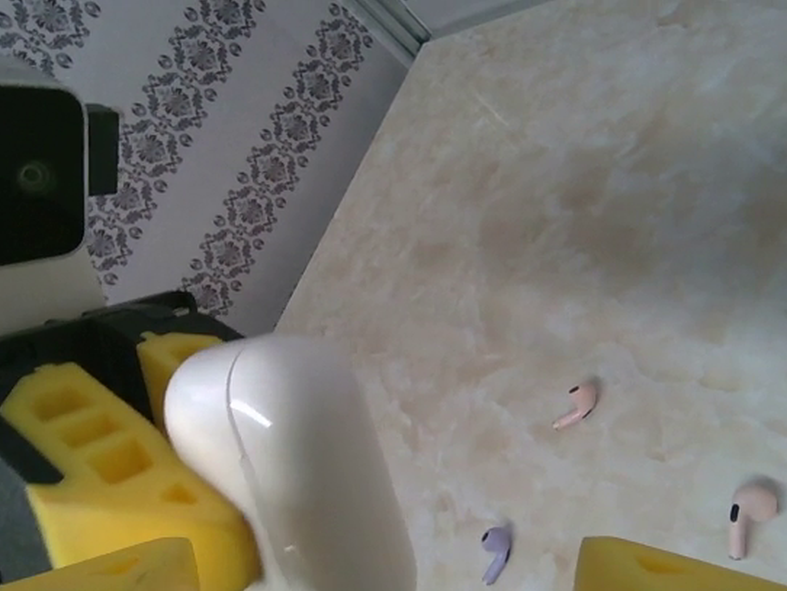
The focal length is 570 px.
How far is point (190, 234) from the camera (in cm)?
67.8
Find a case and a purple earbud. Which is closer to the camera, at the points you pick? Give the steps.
Case: pixel (289, 482), depth ≈ 8.9 cm
Purple earbud: pixel (495, 551), depth ≈ 33.1 cm
Compare the depths: 8.9 < 33.1
Answer: case
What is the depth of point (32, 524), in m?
0.10
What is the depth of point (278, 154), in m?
0.71
